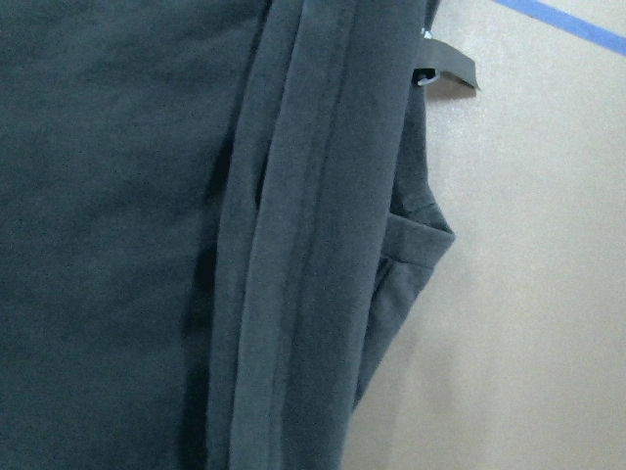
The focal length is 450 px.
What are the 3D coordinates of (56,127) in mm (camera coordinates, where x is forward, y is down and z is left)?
(164, -38, 94)

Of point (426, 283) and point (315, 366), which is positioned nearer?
point (315, 366)

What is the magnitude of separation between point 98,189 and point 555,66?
210 millimetres

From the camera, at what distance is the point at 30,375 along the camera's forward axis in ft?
0.486

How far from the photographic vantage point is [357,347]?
157 millimetres

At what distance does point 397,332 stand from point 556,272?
7.9 centimetres

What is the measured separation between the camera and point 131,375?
0.501 ft

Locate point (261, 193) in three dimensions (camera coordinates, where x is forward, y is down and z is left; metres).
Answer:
(0.164, -0.015, 0.019)

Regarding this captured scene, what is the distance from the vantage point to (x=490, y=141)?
0.201 metres

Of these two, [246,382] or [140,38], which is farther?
[140,38]

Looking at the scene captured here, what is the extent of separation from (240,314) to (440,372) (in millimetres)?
82

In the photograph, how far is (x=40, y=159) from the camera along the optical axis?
6.35 inches

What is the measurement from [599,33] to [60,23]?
9.66 inches

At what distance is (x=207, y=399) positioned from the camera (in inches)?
6.07

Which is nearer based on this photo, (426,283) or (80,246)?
(80,246)

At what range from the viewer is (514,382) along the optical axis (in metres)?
0.182

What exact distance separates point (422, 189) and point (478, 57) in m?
0.076

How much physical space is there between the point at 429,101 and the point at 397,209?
0.181 ft

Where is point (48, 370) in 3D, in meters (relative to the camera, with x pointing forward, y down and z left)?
(0.149, 0.045, 0.088)

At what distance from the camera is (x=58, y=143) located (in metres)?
0.163

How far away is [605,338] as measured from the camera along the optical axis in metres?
0.192
